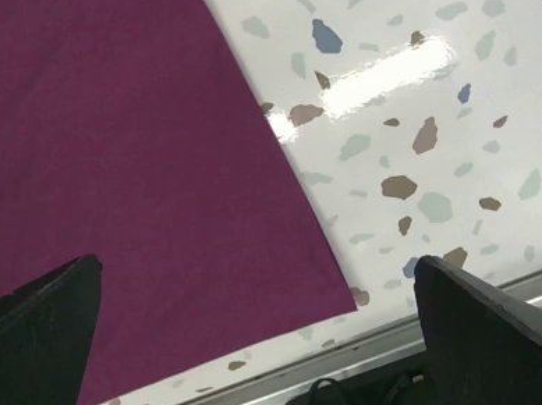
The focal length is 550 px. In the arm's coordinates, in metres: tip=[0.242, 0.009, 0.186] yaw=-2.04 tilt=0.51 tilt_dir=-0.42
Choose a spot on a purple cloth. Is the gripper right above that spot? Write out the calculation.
Purple cloth: pixel (29, 100)
Going straight down, the gripper lands at: (268, 125)
Offset right in the image ≈ -0.135 m
Offset up in the image ≈ 0.014 m
Image right, in the arm's axes = (cos(yaw), sin(yaw)) = (cos(-2.04), sin(-2.04)) = (-0.452, -0.892)
Image up, in the arm's axes = (-sin(yaw), cos(yaw)) = (0.892, -0.452)
Move = offset right × image right + offset up × image up = -0.135 × (-0.452, -0.892) + 0.014 × (0.892, -0.452) = (0.074, 0.114) m
Target = tip + move = (0.242, 0.009) + (0.074, 0.114) = (0.316, 0.123) m
Length of the move = √(0.074² + 0.114²) = 0.136 m
Lined up (within 0.02 m)? 0.136 ≥ 0.02, so no
